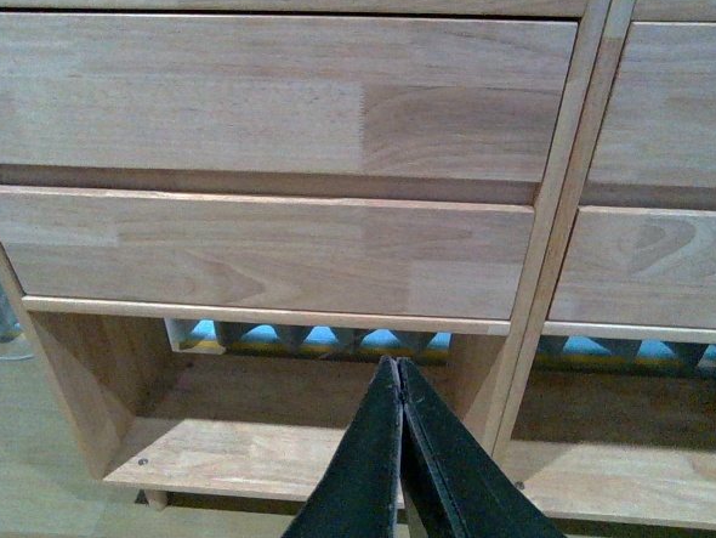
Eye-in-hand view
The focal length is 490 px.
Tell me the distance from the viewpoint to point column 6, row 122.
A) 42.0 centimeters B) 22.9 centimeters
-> A
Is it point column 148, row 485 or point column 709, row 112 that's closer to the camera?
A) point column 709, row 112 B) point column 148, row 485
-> A
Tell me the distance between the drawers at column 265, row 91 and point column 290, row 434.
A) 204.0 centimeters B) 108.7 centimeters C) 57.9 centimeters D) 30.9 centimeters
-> C
